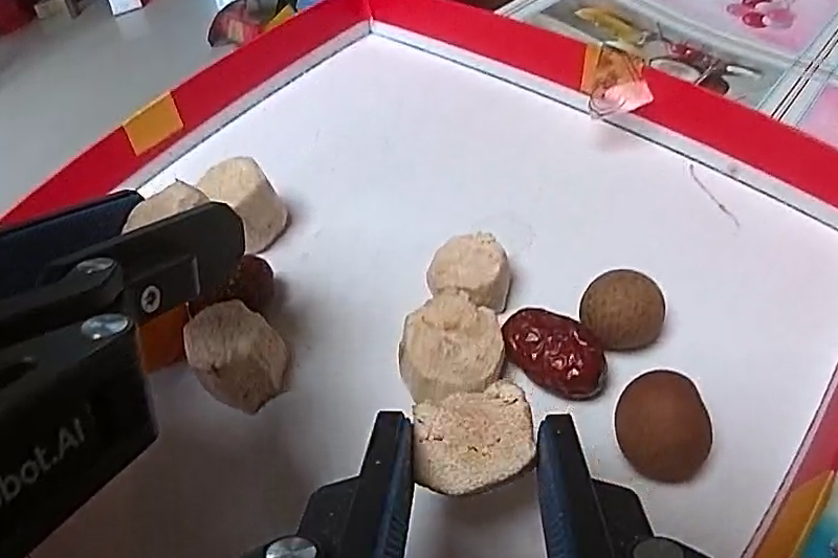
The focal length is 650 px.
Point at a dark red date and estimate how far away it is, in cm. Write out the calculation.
Location: (548, 348)
Edges: (502, 326), (604, 377)
Size in pixels = √((604 − 502)² + (377 − 326)²) = 114 px
True size ≈ 2.9 cm
Depth = focal length × true size / size in pixels = 650 × 2.9 / 114 = 16.5 cm
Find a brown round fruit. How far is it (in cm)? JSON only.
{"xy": [665, 432], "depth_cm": 14.0}
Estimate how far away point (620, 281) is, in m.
0.168
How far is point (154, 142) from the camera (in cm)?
24.0
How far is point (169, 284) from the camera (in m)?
0.117
